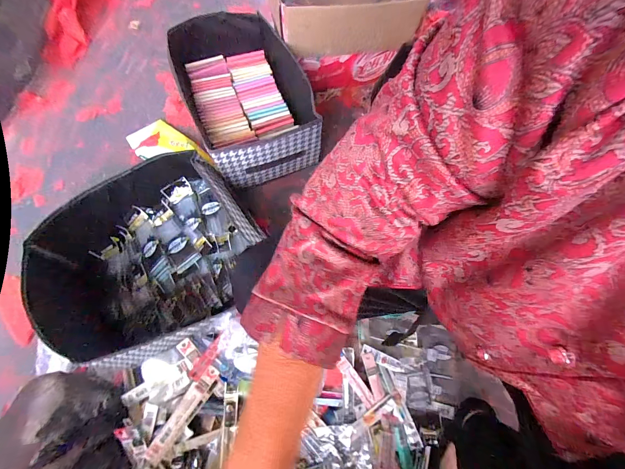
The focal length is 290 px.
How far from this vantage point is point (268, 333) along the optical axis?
0.629ft

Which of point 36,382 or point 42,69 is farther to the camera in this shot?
point 42,69

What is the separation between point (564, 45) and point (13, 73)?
54.03 inches

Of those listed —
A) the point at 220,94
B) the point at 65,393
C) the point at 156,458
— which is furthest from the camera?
the point at 220,94

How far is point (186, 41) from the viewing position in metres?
0.821

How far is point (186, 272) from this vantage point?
68.7 centimetres

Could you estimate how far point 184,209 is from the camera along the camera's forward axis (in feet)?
2.399

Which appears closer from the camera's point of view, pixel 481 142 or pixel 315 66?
pixel 481 142

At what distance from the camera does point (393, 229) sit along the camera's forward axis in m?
0.200

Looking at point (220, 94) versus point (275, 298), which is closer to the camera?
point (275, 298)

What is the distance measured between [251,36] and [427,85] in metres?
0.913

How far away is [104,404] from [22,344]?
29.9cm

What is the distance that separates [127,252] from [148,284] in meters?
0.112

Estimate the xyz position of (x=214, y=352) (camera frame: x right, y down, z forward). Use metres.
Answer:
(-0.201, 0.243, 0.599)

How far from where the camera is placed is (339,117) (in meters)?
0.957

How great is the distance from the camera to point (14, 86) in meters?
0.911

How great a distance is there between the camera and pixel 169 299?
68.0 cm

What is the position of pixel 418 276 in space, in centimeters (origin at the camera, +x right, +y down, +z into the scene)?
(11.4, 4.5, 31.5)

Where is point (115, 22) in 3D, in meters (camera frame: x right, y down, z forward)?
(-0.686, -0.737, 1.013)

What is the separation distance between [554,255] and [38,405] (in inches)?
33.15

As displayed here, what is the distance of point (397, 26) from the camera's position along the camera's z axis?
79.1cm

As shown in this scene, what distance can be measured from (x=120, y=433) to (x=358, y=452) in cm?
44.7

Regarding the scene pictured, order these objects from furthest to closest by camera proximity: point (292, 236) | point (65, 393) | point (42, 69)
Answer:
1. point (42, 69)
2. point (65, 393)
3. point (292, 236)
